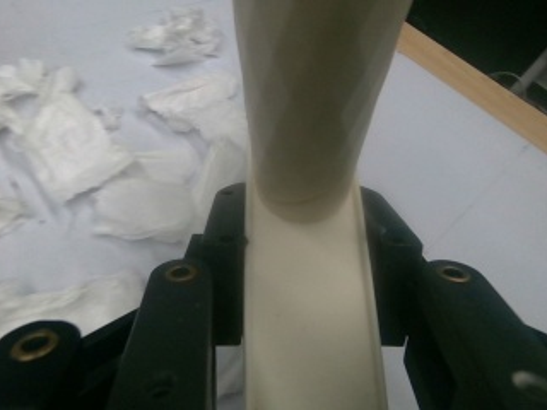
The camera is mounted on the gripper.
### The spot at (363, 369) — depth in centimeters?
7.0 cm

### Is the spot at (182, 205) more remote from the camera than the handle @ (305, 282)? Reply YES or NO.
YES

### how far away is the spot at (182, 205) from the handle @ (305, 282)
(in centimeters)
10.4 cm

